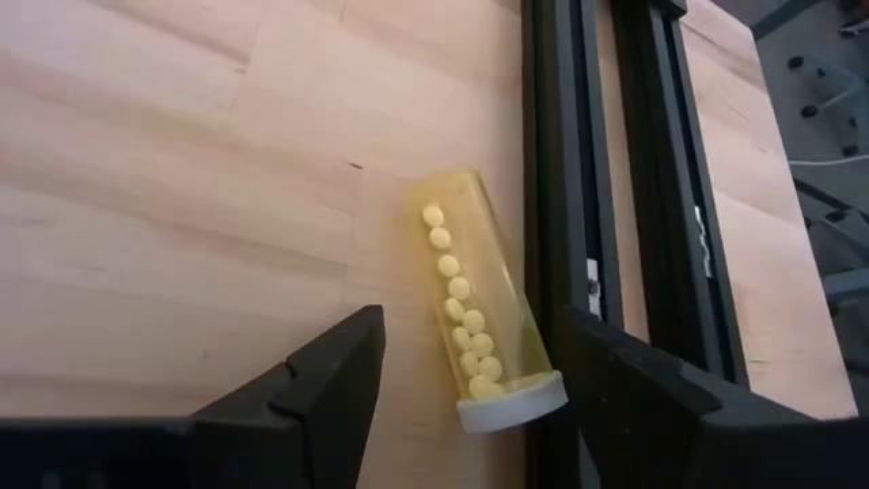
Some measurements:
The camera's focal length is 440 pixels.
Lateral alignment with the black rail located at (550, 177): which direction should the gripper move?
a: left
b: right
b

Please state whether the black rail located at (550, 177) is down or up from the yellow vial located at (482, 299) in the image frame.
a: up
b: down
a

